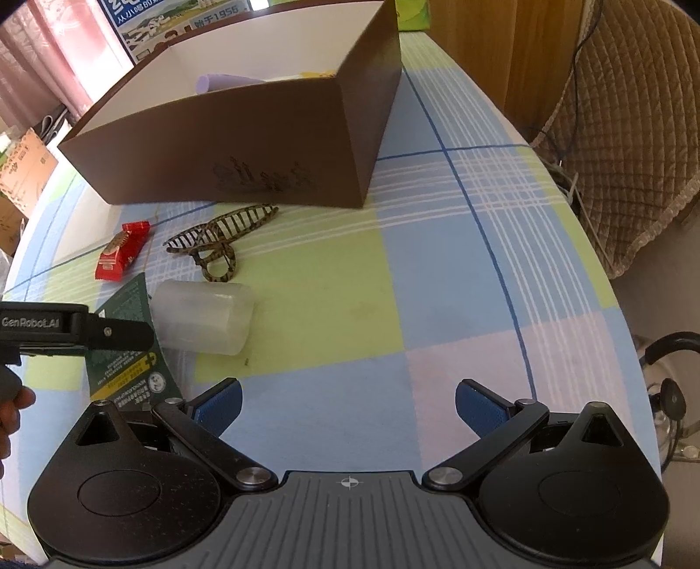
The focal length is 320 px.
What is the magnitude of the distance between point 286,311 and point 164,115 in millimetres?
178

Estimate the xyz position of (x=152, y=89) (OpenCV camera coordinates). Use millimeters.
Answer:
(-285, -309, 335)

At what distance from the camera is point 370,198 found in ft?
0.847

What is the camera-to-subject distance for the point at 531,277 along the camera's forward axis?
20.6 centimetres

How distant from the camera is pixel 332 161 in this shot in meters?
0.211

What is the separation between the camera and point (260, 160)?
22.2 cm

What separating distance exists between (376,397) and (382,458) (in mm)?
37

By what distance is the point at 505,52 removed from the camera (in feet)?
1.749

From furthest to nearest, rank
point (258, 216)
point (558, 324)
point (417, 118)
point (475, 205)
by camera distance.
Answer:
point (417, 118) → point (258, 216) → point (475, 205) → point (558, 324)

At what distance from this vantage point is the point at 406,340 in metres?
0.203

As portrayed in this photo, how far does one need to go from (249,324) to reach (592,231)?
708mm

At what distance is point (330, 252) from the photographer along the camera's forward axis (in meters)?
0.242

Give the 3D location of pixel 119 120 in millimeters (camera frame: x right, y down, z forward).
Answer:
(-191, -151, 190)

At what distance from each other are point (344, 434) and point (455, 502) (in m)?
0.142

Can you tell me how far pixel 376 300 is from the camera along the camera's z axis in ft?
0.717

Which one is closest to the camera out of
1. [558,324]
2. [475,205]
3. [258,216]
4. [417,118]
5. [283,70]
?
[558,324]

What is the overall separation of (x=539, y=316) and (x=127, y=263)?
1.171 ft

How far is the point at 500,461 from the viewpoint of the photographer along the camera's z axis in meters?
0.062

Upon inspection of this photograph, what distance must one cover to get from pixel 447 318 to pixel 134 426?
0.182 metres

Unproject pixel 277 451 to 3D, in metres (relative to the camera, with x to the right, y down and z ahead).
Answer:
(-0.044, 0.092, 0.185)

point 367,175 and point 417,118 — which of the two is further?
point 417,118

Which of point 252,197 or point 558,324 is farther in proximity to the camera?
point 252,197

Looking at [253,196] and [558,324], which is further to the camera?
[253,196]
